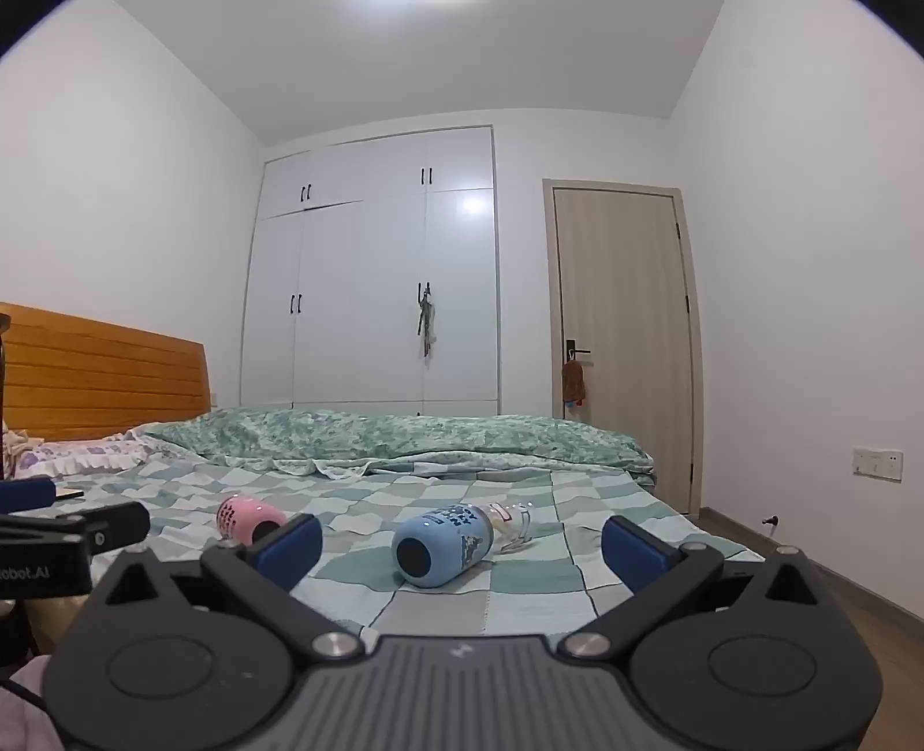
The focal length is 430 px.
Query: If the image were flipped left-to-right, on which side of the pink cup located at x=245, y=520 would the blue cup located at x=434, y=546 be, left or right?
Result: left
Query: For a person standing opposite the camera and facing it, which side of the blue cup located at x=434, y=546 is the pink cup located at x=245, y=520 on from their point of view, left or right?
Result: right
